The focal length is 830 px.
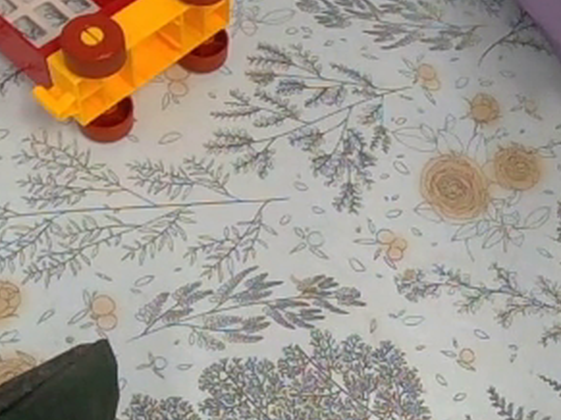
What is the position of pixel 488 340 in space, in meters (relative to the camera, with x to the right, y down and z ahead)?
(0.105, 0.065, 0.406)

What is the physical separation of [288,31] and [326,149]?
0.074 metres

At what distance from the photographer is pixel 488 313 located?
0.412 metres

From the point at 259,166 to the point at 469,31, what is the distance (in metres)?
0.160

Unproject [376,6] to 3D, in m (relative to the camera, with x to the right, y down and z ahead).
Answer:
(0.056, -0.116, 0.480)

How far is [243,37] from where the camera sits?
0.454m

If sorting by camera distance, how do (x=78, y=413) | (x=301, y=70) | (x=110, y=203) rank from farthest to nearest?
1. (x=301, y=70)
2. (x=110, y=203)
3. (x=78, y=413)

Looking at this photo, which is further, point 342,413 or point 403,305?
point 403,305

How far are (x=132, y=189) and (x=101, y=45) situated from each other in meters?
0.073

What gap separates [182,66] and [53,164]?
85mm

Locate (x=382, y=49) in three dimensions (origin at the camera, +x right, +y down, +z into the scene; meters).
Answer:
(0.058, -0.090, 0.468)

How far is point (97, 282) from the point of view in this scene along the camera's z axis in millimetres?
384

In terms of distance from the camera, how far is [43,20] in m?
0.430

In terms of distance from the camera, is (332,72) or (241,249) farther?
(332,72)

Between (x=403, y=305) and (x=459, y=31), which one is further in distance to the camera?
(x=459, y=31)

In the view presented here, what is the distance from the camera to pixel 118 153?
16.24 inches

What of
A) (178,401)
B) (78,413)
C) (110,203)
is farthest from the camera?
(110,203)

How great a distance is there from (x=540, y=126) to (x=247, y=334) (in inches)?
8.33

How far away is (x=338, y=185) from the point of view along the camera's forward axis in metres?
0.427

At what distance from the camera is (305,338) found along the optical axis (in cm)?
38.9

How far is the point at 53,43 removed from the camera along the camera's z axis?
1.237 ft

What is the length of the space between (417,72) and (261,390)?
202 mm

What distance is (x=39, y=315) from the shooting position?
373 mm
